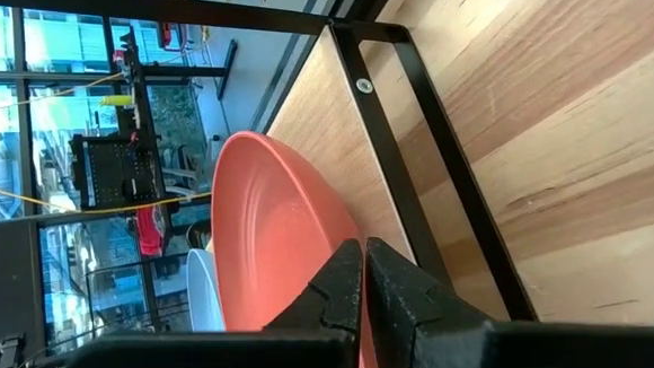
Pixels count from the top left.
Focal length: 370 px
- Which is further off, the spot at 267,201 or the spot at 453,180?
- the spot at 267,201
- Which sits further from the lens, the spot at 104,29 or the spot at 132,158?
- the spot at 104,29
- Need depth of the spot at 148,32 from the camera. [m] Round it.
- ~3.8 meters
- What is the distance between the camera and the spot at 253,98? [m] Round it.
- ~2.8 meters
